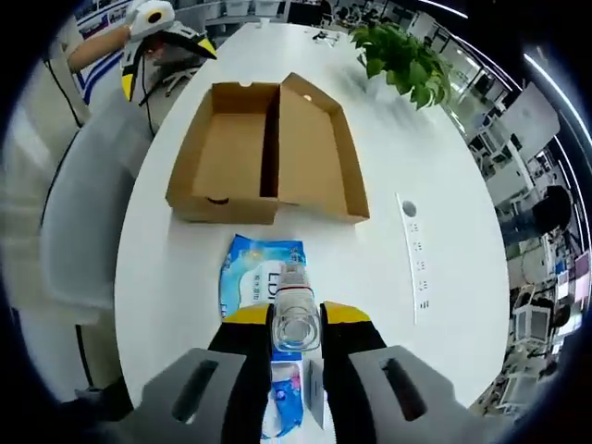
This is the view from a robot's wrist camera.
The range from the camera to the white oval table located at x=435, y=194 is 423 mm.
From the camera's viewpoint, the farther of point x=353, y=280 and point x=409, y=80 is point x=409, y=80.
Point x=390, y=271 is at a depth of 322 mm.
Point x=277, y=256 lies at roughly 263 mm from the camera.
The camera is separated from point x=193, y=341 by 225 mm.
From where the picture was taken, point x=281, y=175 is about 257 mm away.
